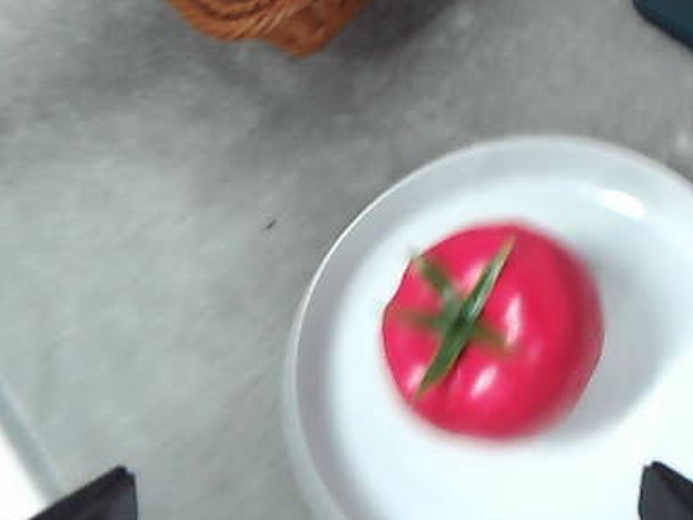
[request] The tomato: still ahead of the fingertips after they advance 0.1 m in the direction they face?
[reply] Yes
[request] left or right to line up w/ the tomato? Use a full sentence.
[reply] The tomato lies to the gripper's right.
